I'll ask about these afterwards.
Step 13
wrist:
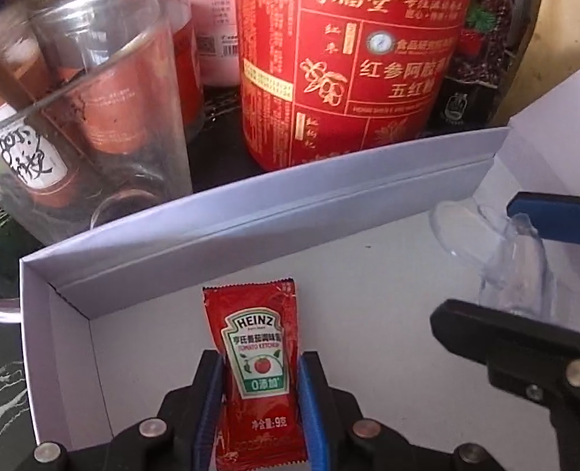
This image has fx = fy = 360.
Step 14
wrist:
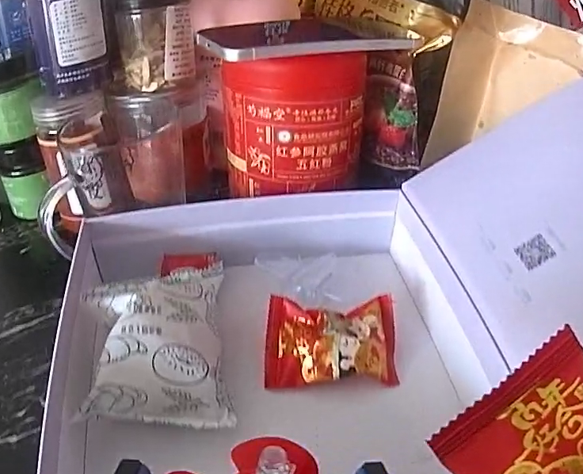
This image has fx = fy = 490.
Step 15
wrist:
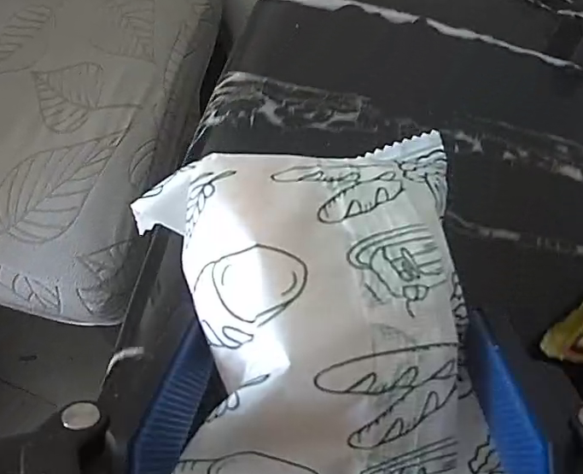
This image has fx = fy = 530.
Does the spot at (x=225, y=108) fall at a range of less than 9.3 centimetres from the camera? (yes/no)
No.

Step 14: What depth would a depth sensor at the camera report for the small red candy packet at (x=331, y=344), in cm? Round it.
28 centimetres.

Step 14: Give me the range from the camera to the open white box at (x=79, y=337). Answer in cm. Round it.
25 centimetres.

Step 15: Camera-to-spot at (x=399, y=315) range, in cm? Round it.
11 centimetres.

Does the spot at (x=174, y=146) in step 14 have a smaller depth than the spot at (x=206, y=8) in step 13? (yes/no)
No.

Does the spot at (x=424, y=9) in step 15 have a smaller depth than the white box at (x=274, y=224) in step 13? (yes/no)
No.

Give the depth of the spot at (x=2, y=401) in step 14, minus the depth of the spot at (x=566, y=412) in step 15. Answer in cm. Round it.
19 centimetres.

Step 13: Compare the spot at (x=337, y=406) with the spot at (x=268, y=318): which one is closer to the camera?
The spot at (x=337, y=406).

